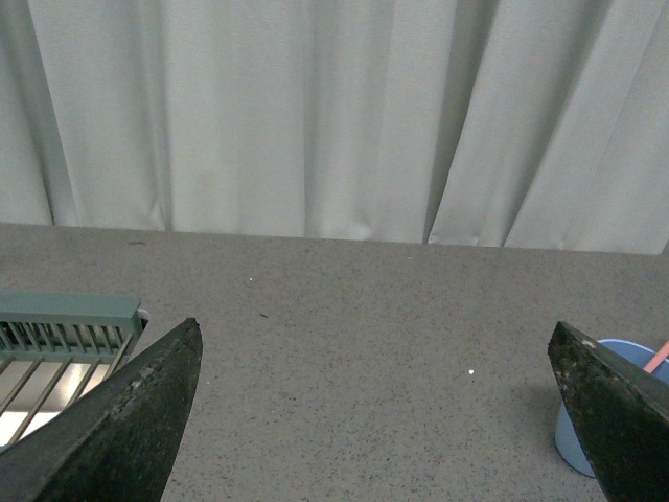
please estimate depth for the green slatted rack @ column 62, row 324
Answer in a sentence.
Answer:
The camera depth at the green slatted rack @ column 62, row 324 is 48.9 cm.
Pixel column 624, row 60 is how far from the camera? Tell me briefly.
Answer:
The camera depth at pixel column 624, row 60 is 51.0 cm.
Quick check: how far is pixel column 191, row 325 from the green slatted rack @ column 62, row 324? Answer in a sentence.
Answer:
The actual distance between pixel column 191, row 325 and the green slatted rack @ column 62, row 324 is close to 49.3 cm.
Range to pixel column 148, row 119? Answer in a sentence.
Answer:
The estimated depth of pixel column 148, row 119 from the camera is 58.5 cm.
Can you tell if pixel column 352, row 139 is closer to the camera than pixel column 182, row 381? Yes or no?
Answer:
No.
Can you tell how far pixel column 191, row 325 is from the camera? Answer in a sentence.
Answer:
The camera sees pixel column 191, row 325 at a depth of 9.5 cm.
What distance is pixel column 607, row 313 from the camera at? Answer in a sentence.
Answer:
Looking through the camera, pixel column 607, row 313 is about 55.3 cm away.
